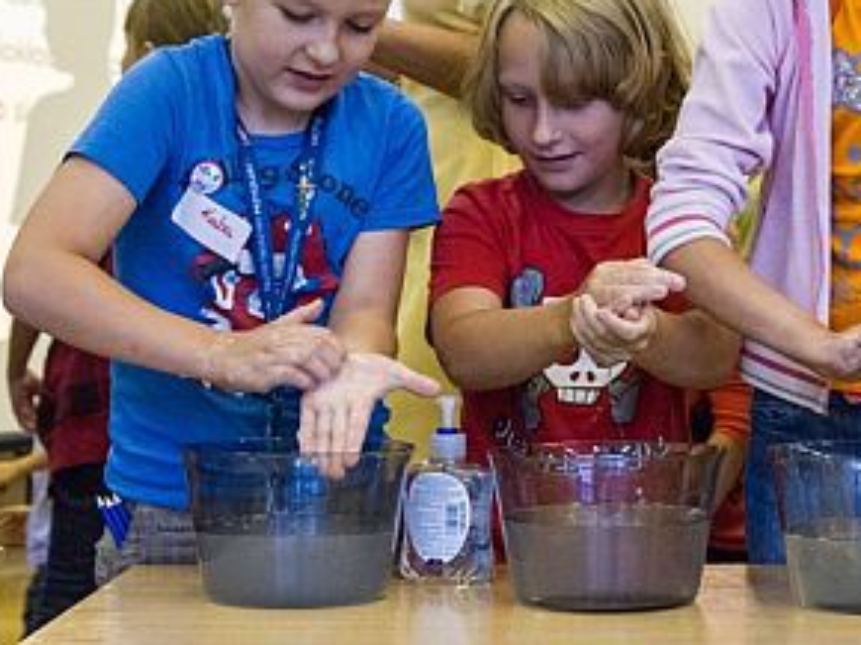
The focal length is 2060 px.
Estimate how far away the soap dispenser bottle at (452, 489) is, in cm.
149.0
